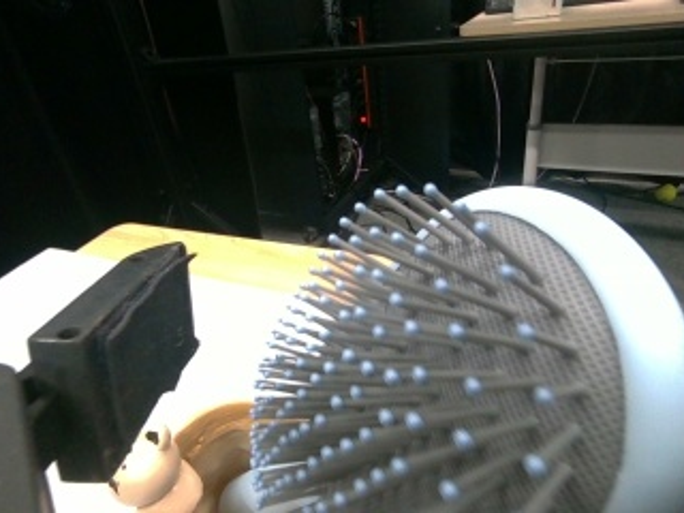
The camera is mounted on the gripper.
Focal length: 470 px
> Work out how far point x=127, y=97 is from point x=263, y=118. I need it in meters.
About 0.40 m
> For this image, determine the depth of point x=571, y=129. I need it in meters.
About 1.43 m
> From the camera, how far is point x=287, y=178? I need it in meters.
About 1.55 m
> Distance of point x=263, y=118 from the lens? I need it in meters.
About 1.40 m
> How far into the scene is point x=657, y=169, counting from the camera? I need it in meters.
About 1.39 m
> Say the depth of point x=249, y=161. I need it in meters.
About 1.40 m
